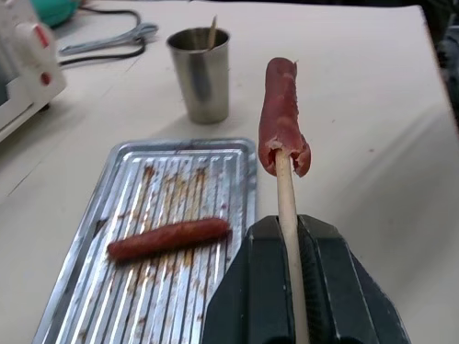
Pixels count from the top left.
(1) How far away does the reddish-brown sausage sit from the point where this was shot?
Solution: approximately 14.0cm
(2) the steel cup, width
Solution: approximately 5.2cm
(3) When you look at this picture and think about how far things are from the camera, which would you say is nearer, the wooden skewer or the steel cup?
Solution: the wooden skewer
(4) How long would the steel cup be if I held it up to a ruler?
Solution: approximately 9.7cm
